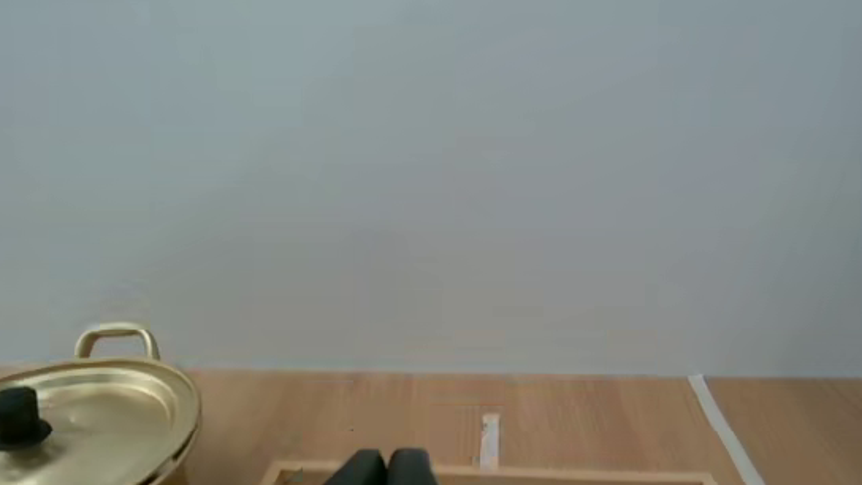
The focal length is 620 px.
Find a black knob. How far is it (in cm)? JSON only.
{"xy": [8, 408], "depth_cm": 29.5}
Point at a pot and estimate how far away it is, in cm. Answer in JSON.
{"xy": [68, 450], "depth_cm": 30.1}
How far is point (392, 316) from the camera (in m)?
0.49
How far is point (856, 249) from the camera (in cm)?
44.6
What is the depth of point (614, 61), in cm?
40.2
